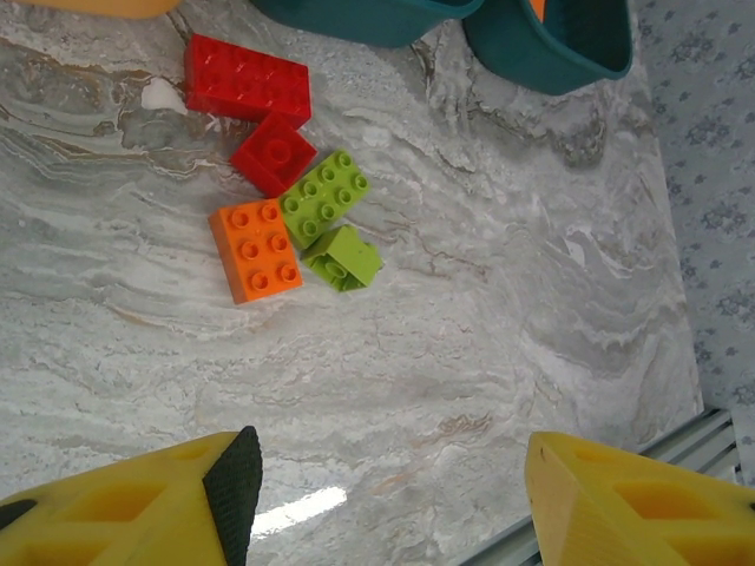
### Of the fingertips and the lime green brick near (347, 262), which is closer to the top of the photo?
The lime green brick near (347, 262) is nearer the top of the photo than the fingertips.

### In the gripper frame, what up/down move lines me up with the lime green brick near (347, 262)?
Shift 0.025 metres down.

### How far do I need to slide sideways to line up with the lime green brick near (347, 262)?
Probably 0.022 metres left.

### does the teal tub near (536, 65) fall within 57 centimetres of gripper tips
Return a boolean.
true

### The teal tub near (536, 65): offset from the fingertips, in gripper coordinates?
You'd move 0.116 metres right, 0.071 metres up and 0.336 metres forward.

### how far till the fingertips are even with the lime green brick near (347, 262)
0.159 metres from the fingertips.

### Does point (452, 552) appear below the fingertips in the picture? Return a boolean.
True.

